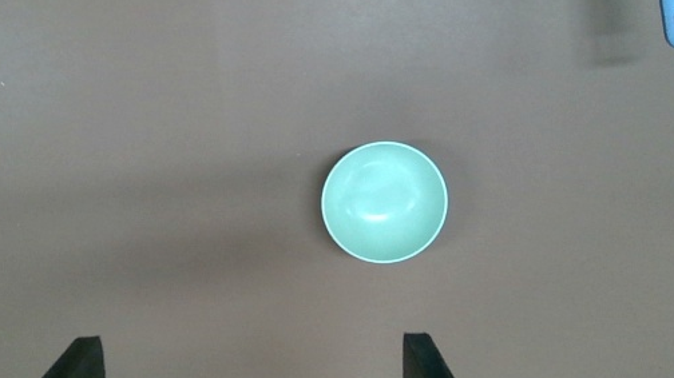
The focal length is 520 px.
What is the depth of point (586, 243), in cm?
60.5
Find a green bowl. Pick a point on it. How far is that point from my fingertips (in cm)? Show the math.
Where the fingertips would meet: pixel (254, 345), depth ≈ 16.4 cm
Green bowl: pixel (384, 201), depth ≈ 60.2 cm
Ahead = object depth − fingertip depth = 60.2 − 16.4 = 43.8 cm
Right of the fingertips ≈ 12.2 cm
Down from the fingertips ≈ -0.9 cm
Straight-line distance = √(ahead² + right² + down²) = √(43.8² + 12.2² + (-0.9)²) = 45.5 cm
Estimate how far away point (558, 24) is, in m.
0.570
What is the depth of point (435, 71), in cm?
58.5
